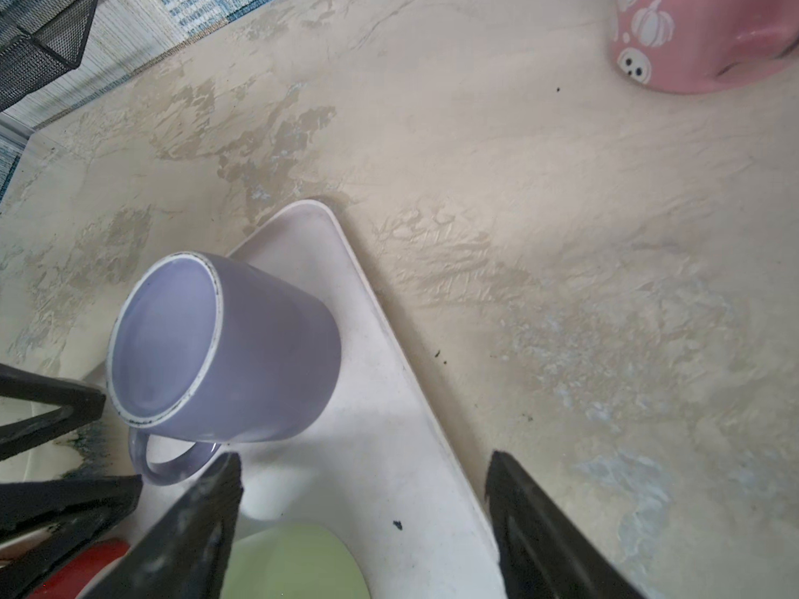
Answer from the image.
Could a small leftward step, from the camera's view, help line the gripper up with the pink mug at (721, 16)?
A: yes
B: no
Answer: B
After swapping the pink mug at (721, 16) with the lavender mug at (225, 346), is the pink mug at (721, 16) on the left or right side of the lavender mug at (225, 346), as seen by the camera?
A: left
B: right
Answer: A
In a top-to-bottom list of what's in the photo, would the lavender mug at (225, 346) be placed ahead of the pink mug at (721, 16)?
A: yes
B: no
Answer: B
